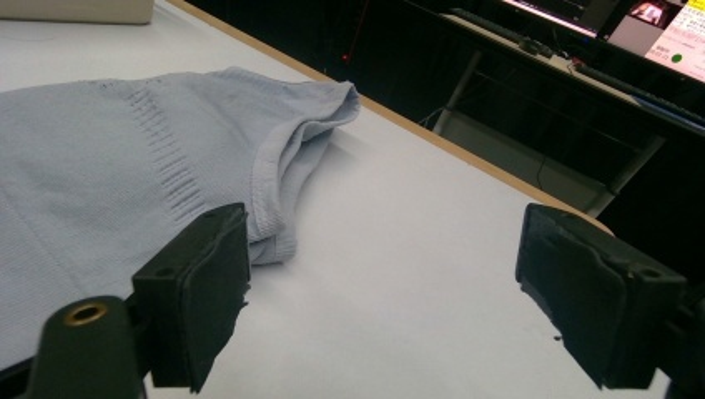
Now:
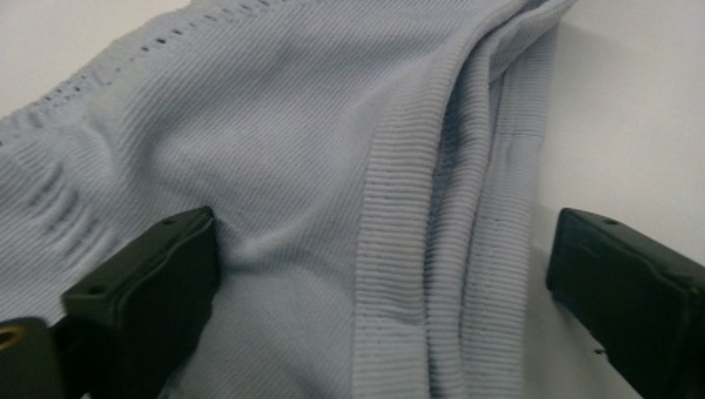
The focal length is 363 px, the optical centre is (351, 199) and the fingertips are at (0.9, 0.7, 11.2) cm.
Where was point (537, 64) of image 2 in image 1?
[315, 145]
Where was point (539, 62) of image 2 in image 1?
[316, 145]
